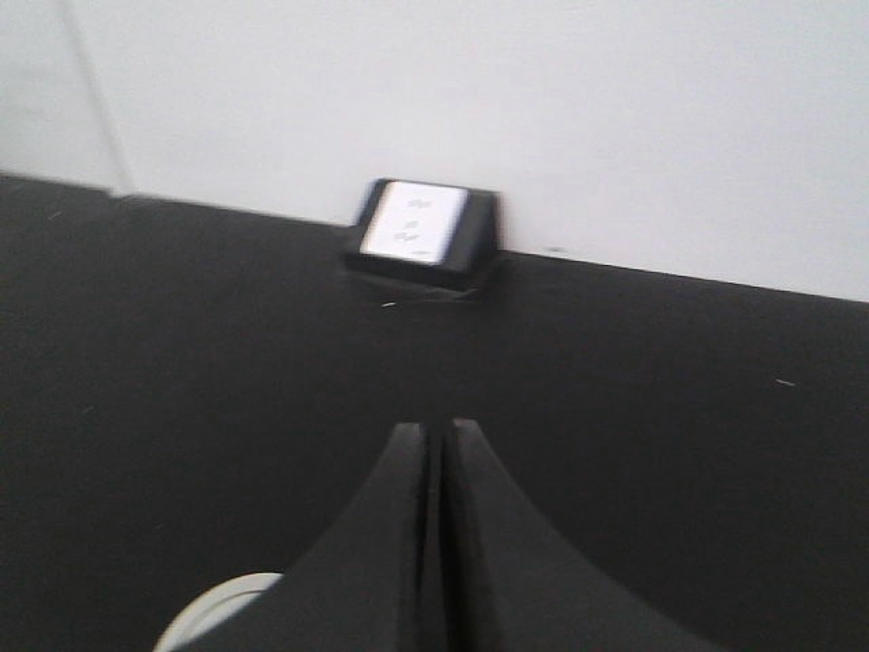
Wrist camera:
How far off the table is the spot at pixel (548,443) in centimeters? 0.0
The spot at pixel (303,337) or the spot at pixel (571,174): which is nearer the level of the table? spot at pixel (303,337)
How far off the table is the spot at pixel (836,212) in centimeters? 10.4
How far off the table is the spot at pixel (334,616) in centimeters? 31.6
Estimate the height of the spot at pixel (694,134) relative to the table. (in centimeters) 16.3
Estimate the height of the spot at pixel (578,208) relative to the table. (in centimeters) 8.1
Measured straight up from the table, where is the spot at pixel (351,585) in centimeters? 31.3
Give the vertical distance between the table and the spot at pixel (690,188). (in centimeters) 11.3
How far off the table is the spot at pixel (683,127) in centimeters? 16.8
